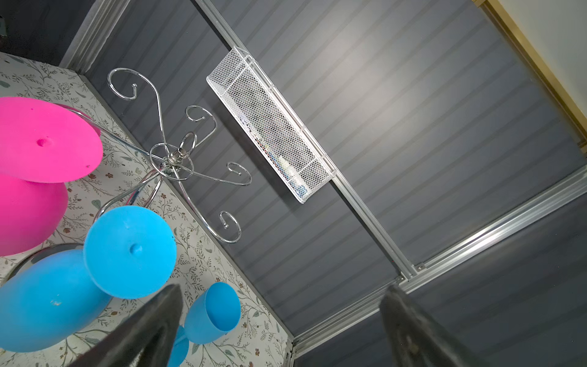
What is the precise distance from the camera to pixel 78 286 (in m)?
0.185

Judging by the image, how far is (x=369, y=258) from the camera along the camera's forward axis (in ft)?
2.124

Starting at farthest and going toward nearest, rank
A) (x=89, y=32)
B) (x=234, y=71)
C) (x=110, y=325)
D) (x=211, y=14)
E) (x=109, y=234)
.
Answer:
(x=89, y=32) > (x=211, y=14) > (x=234, y=71) > (x=110, y=325) > (x=109, y=234)

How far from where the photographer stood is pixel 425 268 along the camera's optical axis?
597 millimetres

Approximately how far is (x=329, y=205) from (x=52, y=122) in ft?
1.939

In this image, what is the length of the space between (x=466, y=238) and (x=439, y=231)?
2.59 inches

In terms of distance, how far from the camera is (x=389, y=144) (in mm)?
575

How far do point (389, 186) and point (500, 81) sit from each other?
13.47 inches

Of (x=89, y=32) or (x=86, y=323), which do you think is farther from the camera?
(x=89, y=32)

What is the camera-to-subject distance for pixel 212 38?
62.6cm

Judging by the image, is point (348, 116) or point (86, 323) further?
point (348, 116)

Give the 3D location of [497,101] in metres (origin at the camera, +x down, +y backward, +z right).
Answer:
(-0.180, -0.509, 0.532)

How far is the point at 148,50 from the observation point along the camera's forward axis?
26.48 inches

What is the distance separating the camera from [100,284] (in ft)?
0.474

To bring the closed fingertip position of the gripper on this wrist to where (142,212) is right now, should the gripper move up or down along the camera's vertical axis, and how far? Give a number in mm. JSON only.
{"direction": "up", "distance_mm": 22}

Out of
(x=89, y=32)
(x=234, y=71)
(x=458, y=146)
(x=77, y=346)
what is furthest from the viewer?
(x=89, y=32)

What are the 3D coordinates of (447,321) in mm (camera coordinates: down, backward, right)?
(307, -471, 379)

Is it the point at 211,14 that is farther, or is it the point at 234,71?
the point at 211,14

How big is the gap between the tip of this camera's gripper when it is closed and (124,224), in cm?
15.6

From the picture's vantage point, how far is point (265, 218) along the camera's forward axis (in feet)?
2.281

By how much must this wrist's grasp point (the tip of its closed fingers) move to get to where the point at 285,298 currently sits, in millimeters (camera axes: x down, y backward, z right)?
(350, -642, 10)

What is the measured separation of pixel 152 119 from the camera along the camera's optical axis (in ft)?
2.348

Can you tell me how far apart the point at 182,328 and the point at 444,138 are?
0.778 m

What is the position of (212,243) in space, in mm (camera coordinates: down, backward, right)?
(204, -695, -235)

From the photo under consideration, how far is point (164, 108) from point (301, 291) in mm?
756

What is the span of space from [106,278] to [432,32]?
0.735 metres

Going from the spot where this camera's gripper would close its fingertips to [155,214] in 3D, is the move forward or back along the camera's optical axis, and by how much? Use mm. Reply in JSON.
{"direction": "forward", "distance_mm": 106}
